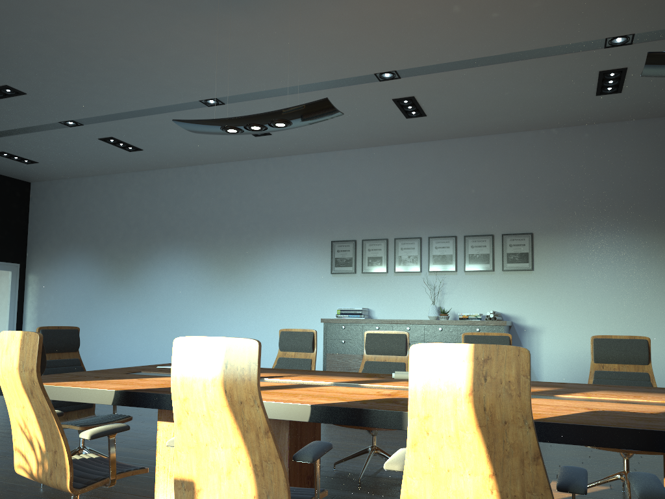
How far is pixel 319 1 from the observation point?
4.55 meters

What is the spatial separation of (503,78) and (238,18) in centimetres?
277

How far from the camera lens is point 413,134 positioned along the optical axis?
7.71 meters

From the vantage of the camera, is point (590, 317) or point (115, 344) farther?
point (115, 344)

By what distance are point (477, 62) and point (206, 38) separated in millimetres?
2567

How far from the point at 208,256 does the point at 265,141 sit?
2.19 meters

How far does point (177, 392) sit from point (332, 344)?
526 cm

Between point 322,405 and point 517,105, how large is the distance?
5.19m

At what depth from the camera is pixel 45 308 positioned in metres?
10.4

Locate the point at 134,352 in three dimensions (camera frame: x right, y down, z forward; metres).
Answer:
(-3.31, 1.27, 9.60)

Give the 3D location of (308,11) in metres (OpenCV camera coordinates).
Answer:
(-0.19, -2.16, 4.70)

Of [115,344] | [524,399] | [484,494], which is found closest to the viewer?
[524,399]

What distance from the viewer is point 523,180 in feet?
24.6

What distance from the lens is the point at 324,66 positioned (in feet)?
18.7

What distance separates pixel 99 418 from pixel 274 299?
4.41 metres

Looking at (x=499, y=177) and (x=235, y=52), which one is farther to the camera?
(x=499, y=177)

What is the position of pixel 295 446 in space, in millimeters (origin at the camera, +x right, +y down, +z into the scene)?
(-228, 1041, 3512)

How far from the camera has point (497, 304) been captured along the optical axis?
24.6ft

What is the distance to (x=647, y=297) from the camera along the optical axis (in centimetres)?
685

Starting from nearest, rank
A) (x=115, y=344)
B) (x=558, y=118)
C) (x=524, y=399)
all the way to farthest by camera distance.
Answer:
1. (x=524, y=399)
2. (x=558, y=118)
3. (x=115, y=344)

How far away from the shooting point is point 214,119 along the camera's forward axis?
12.9 ft

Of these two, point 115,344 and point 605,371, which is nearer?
point 605,371

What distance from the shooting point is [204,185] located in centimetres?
935
